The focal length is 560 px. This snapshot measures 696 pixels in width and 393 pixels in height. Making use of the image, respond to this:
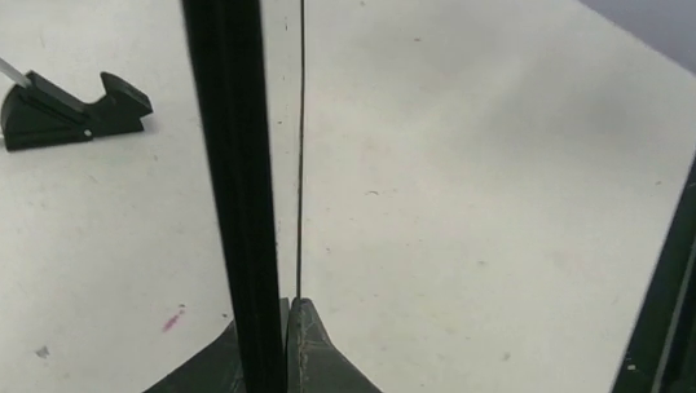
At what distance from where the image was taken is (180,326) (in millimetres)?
246

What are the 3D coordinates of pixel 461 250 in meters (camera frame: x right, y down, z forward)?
(0.065, 0.032, 0.331)

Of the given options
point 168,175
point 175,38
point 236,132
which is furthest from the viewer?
point 175,38

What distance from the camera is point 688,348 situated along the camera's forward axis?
34.4cm

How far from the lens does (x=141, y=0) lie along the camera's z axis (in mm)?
376

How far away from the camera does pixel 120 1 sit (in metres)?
0.37

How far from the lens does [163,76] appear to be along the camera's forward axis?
33.9 cm

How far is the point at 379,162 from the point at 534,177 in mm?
115

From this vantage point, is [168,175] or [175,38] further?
[175,38]

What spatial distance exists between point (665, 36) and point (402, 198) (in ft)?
1.39

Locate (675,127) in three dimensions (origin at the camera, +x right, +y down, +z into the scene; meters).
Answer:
(0.274, -0.057, 0.497)

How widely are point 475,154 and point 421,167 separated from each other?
48 mm

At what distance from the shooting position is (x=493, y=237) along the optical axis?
1.137 feet

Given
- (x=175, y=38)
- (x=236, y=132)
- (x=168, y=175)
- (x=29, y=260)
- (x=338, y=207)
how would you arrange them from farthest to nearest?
1. (x=175, y=38)
2. (x=338, y=207)
3. (x=168, y=175)
4. (x=29, y=260)
5. (x=236, y=132)

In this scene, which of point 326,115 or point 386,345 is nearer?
point 386,345

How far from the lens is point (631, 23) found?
2.018ft

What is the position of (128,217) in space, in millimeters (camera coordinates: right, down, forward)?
(-109, 11, 271)

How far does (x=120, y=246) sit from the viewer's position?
0.26m

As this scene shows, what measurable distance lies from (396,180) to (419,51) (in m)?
0.14

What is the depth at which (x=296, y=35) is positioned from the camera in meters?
0.40

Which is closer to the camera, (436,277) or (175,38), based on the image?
(436,277)

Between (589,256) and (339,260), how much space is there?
0.17 metres
